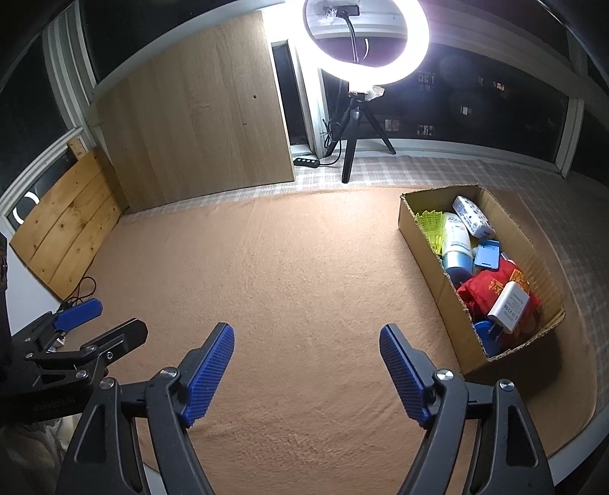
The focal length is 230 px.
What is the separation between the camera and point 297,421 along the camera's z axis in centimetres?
21.4

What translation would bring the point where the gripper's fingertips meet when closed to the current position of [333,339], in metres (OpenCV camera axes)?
(0.032, 0.053, 0.141)

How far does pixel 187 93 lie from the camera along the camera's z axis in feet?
1.227

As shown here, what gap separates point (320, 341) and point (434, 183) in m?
0.405

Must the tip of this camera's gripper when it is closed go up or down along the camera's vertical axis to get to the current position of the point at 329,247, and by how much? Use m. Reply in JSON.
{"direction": "up", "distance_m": 0.062}

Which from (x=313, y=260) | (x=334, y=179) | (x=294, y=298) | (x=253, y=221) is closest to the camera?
(x=294, y=298)

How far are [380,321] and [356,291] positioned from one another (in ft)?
0.175

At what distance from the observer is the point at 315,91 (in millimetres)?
429

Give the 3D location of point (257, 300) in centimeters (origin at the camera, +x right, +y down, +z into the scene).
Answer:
(-6.8, 5.2, 32.4)

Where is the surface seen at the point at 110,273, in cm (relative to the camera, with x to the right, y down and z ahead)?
(-49.3, 2.3, 44.1)

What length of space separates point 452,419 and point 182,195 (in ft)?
2.213

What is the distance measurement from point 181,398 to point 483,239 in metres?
0.398

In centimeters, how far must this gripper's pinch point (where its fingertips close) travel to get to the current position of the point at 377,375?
15.6

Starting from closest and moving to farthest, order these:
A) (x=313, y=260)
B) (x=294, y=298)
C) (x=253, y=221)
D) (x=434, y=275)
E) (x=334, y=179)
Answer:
(x=434, y=275) < (x=294, y=298) < (x=313, y=260) < (x=253, y=221) < (x=334, y=179)

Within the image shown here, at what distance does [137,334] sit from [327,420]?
201 mm

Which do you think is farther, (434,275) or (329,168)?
(329,168)

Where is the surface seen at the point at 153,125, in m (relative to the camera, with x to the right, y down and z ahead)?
(-0.386, -0.351, 0.423)

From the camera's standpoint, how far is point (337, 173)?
500 millimetres

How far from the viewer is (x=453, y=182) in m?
0.425

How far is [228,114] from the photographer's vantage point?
0.411 meters

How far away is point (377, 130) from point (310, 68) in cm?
21.2

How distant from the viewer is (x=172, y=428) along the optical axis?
4.6 centimetres

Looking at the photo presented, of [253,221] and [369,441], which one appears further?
[253,221]

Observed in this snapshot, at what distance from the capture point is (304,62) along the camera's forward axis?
36.5 centimetres

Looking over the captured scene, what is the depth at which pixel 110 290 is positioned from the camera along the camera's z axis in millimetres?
400

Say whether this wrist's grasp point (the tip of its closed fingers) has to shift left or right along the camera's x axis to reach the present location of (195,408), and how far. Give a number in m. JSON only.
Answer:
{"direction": "left", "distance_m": 0.040}
